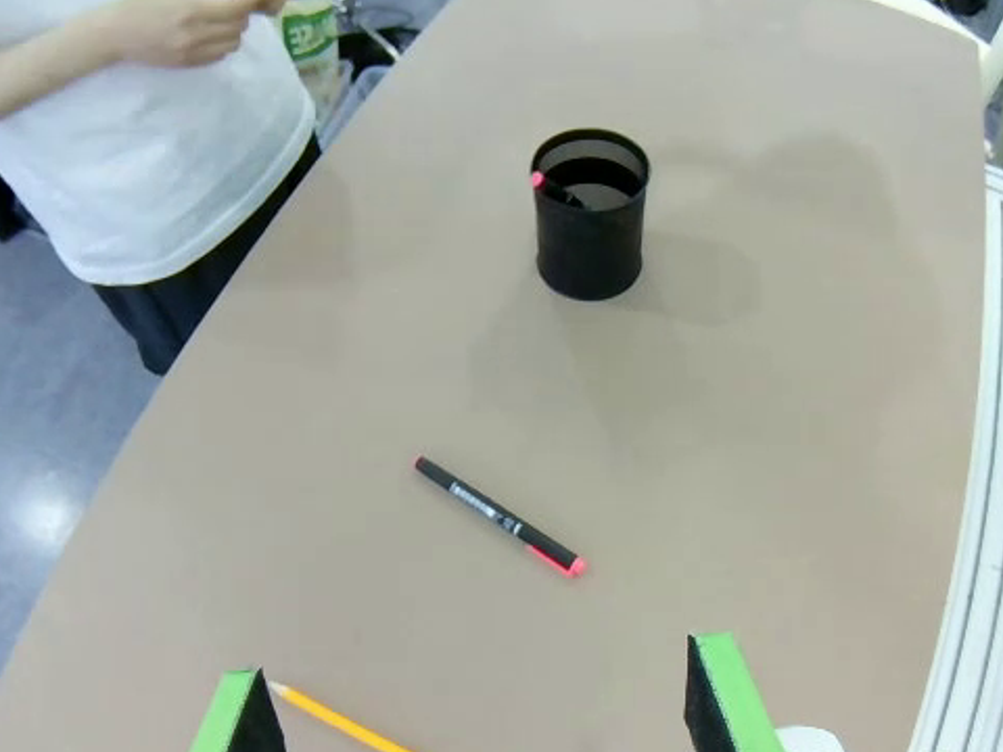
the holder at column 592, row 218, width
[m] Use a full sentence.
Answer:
The physical width of the holder at column 592, row 218 comes out to 0.07 meters.
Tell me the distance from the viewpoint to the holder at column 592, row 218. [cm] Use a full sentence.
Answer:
Along the camera's viewing axis, the holder at column 592, row 218 is 48 centimeters out.
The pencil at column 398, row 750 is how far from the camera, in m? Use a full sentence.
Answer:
The depth of the pencil at column 398, row 750 is 0.44 meters.
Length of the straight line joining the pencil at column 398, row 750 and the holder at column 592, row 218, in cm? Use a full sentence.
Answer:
Measured in 3D, the distance from the pencil at column 398, row 750 to the holder at column 592, row 218 is 36 centimeters.
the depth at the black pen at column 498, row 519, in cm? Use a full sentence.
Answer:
The z-distance from the camera to the black pen at column 498, row 519 is 49 centimeters.
